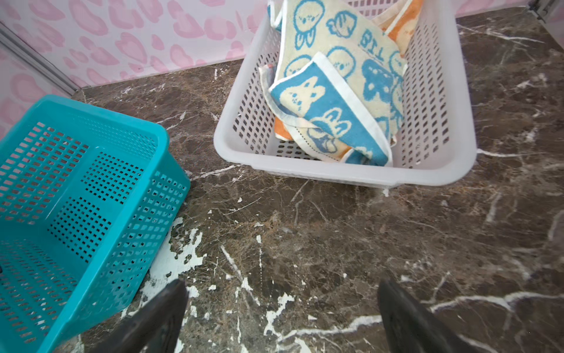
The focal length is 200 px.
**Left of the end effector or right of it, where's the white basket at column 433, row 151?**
right

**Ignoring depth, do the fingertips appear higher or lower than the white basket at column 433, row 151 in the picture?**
lower

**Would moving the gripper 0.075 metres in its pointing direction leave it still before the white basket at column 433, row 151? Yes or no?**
yes

